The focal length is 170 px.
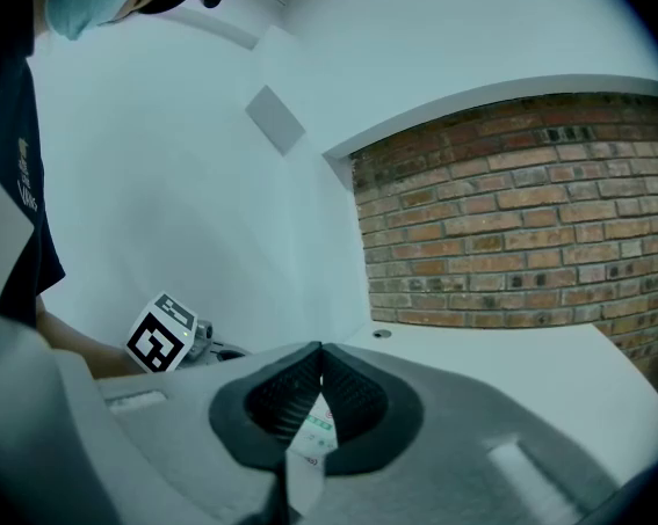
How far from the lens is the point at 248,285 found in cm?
50.2

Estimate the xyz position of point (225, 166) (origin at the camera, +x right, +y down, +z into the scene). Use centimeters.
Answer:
(-32.1, -30.4, 45.4)

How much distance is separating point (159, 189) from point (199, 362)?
0.446m

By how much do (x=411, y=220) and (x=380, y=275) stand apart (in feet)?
0.767

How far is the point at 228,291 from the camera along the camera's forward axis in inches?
17.78

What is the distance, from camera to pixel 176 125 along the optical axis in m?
0.324

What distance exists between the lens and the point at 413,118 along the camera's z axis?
415mm

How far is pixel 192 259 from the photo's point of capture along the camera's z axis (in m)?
0.383

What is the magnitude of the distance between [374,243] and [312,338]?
1.438 ft

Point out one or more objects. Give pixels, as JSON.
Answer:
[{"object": "pack", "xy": [316, 431]}]

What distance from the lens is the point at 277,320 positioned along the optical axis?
0.566 meters

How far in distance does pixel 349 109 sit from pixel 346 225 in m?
0.414

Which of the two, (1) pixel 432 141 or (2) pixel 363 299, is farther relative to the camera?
(2) pixel 363 299

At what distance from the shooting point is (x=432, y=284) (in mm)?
554

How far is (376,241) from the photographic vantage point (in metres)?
0.663

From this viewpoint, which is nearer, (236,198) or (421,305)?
(236,198)

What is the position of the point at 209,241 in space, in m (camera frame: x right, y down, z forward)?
(-0.328, -0.057, 0.420)
